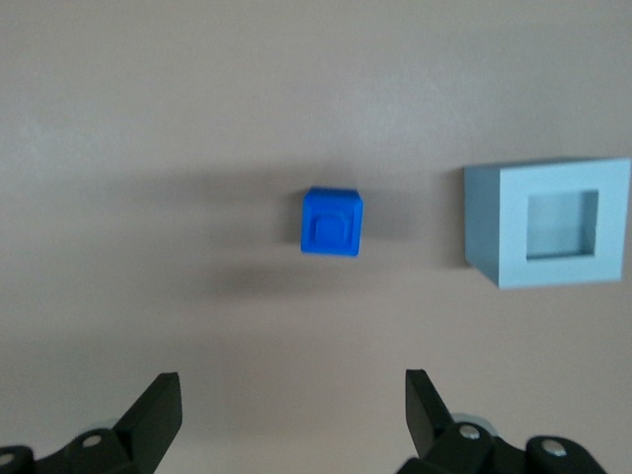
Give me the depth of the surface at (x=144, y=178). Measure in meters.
0.358 m

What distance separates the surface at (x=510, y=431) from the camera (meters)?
0.390 m

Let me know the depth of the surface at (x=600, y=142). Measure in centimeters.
33.5 cm

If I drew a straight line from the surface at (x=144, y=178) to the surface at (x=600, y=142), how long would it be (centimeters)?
41.7 cm

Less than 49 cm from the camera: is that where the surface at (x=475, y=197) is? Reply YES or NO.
YES

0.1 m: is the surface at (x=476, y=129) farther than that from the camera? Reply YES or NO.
YES

